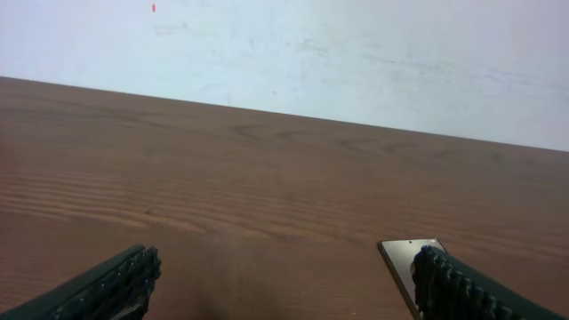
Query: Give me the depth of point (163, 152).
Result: about 424 millimetres
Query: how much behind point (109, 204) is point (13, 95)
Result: about 180 millimetres
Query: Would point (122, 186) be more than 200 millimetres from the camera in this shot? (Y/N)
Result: Y
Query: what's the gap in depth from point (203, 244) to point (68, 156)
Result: about 88 millimetres
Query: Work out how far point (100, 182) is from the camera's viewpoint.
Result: about 350 millimetres
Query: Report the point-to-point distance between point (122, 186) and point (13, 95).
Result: about 348 millimetres
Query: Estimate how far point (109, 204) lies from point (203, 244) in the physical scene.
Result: about 121 millimetres
